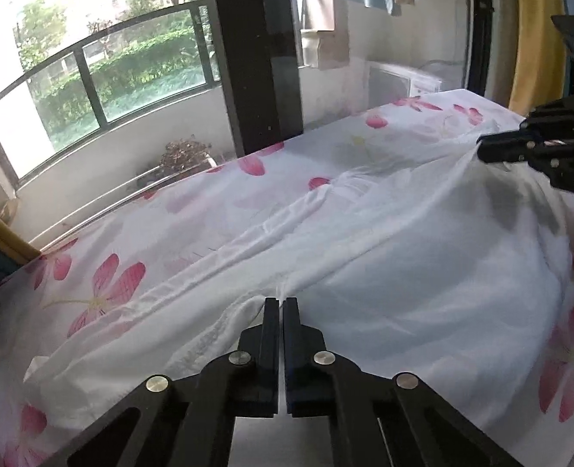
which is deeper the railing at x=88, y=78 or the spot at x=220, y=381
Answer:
the railing at x=88, y=78
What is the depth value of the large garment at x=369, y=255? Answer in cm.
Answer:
17.2 centimeters
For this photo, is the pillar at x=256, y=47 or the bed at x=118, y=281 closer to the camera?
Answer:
the bed
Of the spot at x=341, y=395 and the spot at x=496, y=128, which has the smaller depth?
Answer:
the spot at x=341, y=395
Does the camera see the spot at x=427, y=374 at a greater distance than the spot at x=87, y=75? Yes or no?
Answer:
no
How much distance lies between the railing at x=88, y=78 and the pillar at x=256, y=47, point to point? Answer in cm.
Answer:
147.3 centimeters
